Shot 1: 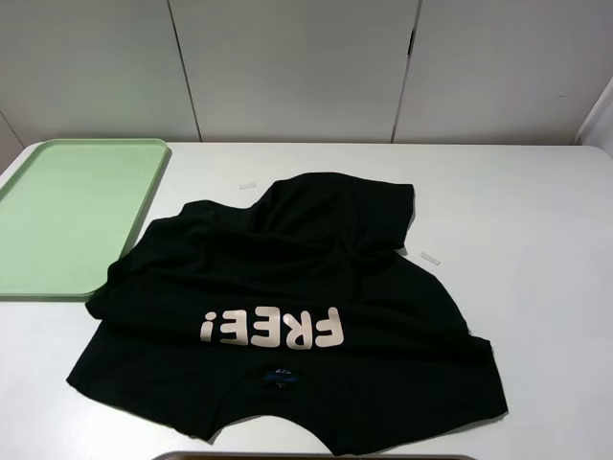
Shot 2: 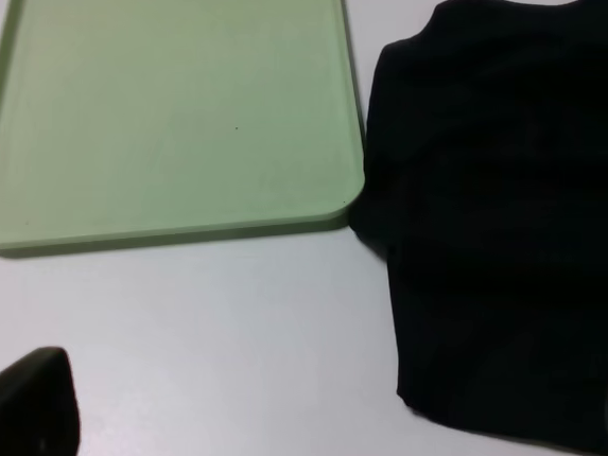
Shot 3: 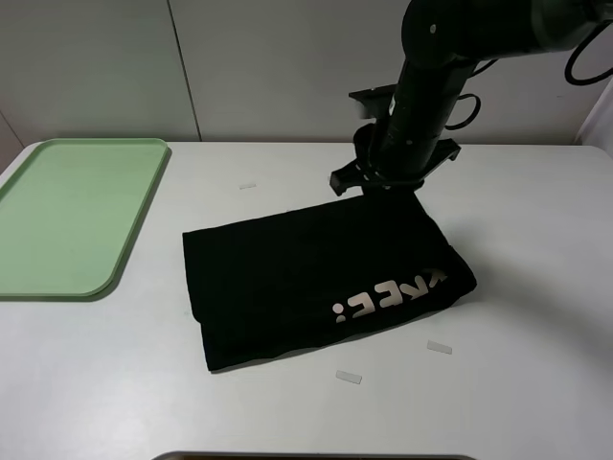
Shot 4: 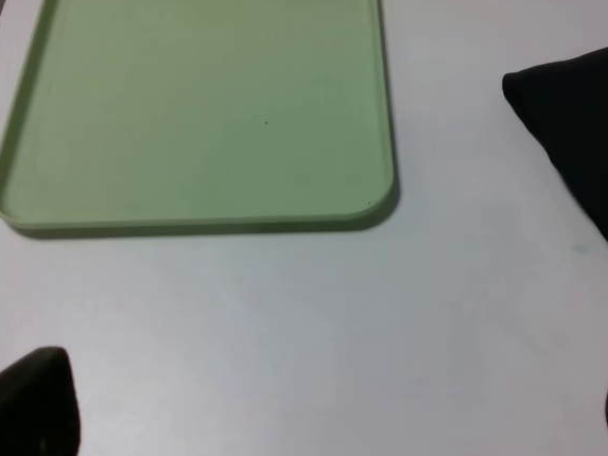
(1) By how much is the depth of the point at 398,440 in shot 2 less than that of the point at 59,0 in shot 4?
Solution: 18.8 centimeters
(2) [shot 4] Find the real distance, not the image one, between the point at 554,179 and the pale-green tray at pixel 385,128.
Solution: 11.4 centimeters
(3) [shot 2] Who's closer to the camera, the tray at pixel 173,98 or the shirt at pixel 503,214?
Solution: the shirt
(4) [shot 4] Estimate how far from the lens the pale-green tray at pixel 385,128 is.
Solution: 44.0 centimeters
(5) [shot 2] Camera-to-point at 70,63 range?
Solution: 49.6 centimeters
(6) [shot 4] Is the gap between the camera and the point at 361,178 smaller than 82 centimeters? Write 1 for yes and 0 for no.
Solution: 1
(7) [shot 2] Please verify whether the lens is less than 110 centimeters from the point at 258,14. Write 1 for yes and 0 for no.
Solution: 1
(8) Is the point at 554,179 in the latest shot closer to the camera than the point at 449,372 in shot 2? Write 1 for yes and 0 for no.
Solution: 0
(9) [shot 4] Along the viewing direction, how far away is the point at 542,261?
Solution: 39.1 centimeters
